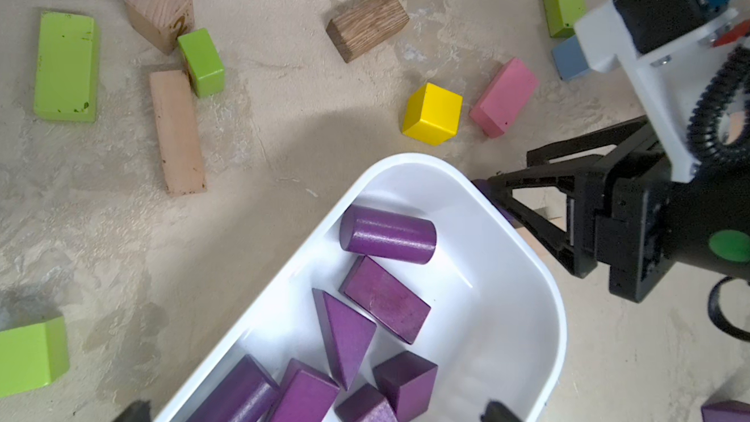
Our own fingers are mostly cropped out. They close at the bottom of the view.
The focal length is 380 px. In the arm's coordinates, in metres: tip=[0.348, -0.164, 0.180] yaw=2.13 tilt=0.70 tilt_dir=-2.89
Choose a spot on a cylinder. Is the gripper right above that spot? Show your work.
Cylinder: at (376, 232)
Where the gripper would land: (258, 333)
Gap right in the picture: about 0.070 m
Gap up in the picture: about 0.060 m
Picture right, in the arm's axes = (cos(yaw), sin(yaw)) = (cos(2.13), sin(2.13)) = (-0.531, 0.848)
Picture up, in the arm's axes = (-sin(yaw), cos(yaw)) = (-0.848, -0.531)
Move = gap right * picture right + gap up * picture up = 0.070 * (-0.531, 0.848) + 0.060 * (-0.848, -0.531) = (-0.088, 0.028) m
New position = tip + move = (0.348, -0.164) + (-0.088, 0.028) = (0.260, -0.136) m
Length of the move = sqrt((-0.088)^2 + 0.028^2) = 0.092 m
Lined up (within 0.02 m)? 0.092 >= 0.02, so no
